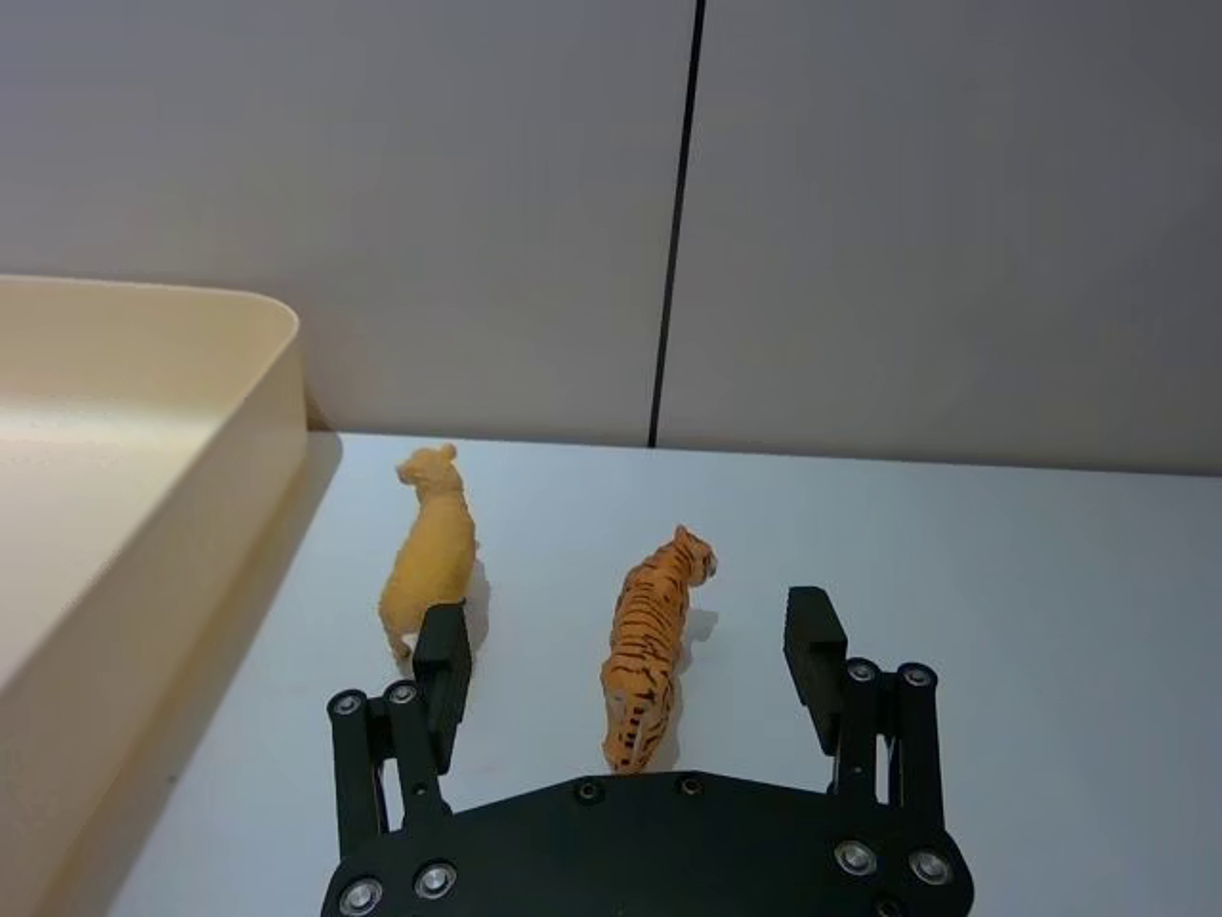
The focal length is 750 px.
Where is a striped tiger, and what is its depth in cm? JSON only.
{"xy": [644, 640], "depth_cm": 24.6}
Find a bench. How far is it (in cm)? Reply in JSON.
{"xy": [993, 575], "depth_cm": 36.9}
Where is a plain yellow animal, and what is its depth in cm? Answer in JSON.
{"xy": [434, 545], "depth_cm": 27.8}
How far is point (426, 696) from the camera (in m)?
0.16
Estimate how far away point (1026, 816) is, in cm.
26.3
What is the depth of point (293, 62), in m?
0.33
